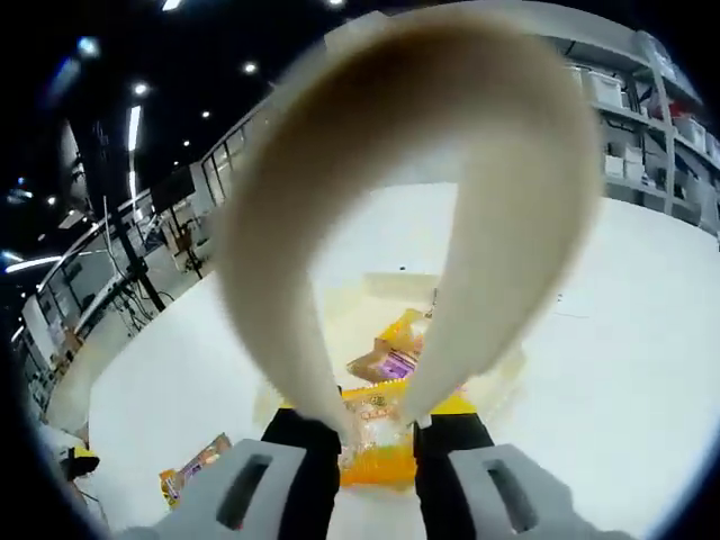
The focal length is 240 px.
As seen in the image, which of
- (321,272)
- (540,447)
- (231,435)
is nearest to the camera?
(540,447)

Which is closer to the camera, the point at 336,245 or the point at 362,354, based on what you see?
the point at 362,354

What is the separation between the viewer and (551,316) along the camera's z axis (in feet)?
0.648

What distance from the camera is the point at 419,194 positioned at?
2.331 feet

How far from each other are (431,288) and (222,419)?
0.263 m

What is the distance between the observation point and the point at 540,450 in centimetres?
10.1

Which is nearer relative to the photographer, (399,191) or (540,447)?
(540,447)

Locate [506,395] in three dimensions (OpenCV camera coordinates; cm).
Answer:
(10.5, 9.1, 14.9)

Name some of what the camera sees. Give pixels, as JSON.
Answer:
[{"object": "orange snack packet", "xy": [378, 433]}]

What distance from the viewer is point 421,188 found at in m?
0.780

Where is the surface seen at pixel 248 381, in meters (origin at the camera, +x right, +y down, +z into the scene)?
(-0.135, 0.110, 0.214)

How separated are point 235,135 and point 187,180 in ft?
8.211

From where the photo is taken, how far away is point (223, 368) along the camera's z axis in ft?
0.772

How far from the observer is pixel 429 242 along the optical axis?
15.82 inches

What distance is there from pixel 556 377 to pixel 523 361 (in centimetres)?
3.6

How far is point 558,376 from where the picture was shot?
0.144 meters

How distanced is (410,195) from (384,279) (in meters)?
0.537

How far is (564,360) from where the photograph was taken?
0.153 m
